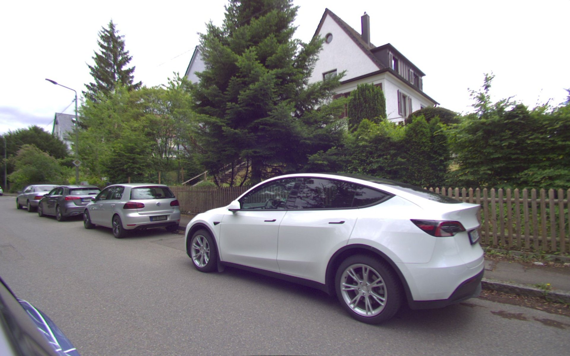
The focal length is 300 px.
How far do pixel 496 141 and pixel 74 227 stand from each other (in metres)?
12.7

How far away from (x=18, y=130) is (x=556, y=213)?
60859 mm

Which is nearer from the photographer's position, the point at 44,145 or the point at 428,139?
the point at 428,139

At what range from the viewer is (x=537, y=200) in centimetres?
485

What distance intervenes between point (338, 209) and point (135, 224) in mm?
6315

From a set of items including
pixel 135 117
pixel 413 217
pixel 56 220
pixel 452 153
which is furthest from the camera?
pixel 135 117

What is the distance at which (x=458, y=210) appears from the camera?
2.86 m

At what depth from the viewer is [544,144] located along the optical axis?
6058 mm

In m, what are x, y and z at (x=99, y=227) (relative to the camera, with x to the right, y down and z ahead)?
(-5.81, 1.56, 9.49)

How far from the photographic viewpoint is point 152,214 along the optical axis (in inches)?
322

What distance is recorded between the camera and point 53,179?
36835 millimetres

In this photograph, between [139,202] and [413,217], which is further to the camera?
[139,202]

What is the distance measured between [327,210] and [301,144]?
5.56m

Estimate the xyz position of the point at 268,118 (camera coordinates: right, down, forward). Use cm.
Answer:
(-35, -166, 856)

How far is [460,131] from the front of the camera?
6980 mm

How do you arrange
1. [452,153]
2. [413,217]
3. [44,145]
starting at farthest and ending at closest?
[44,145]
[452,153]
[413,217]

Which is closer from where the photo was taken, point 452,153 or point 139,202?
point 452,153

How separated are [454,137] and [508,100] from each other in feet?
4.05

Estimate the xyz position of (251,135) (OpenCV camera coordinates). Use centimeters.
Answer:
(-90, -124, 903)

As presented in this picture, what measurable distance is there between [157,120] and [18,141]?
41.4 metres

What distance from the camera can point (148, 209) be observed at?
812 cm

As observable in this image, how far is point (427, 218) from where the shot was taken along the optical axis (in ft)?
9.55

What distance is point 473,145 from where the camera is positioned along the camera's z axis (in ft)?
23.4
